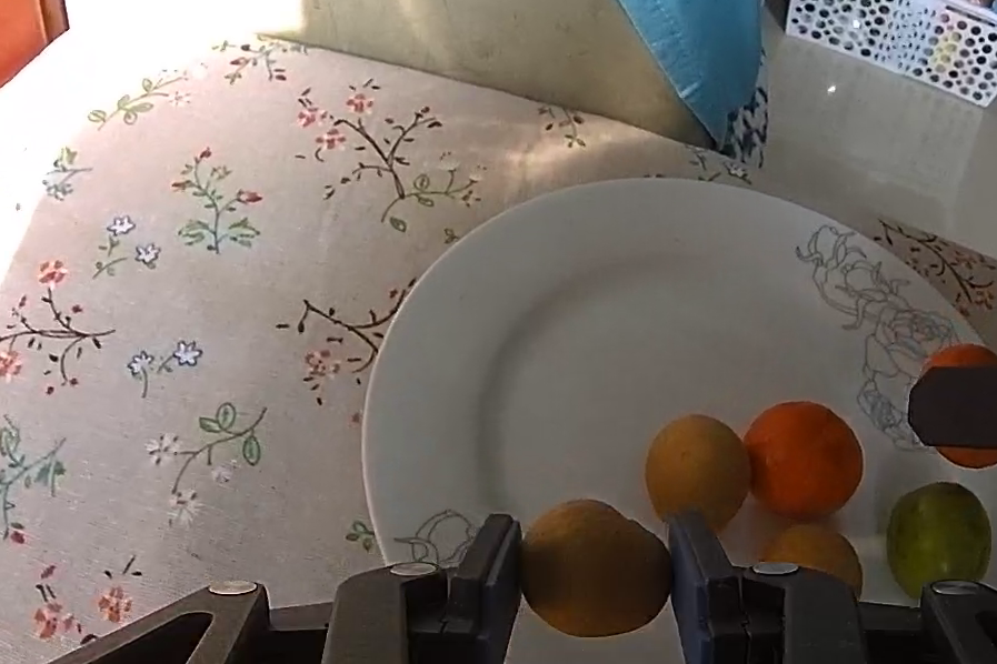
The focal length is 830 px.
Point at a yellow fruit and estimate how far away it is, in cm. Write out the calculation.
Pixel: (696, 468)
Opposite edges: (644, 460), (750, 482)
Span in the image = √((750 - 644)² + (482 - 460)²) = 108 px
Physical span ≈ 2.8 cm
Distance = focal length · physical span / span in the image = 830 · 2.8 / 108 = 21.5 cm
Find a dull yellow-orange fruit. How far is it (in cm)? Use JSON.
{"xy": [596, 570], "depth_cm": 13.4}
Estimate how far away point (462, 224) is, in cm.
27.5
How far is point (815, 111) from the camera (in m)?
1.060
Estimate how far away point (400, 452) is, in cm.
20.4
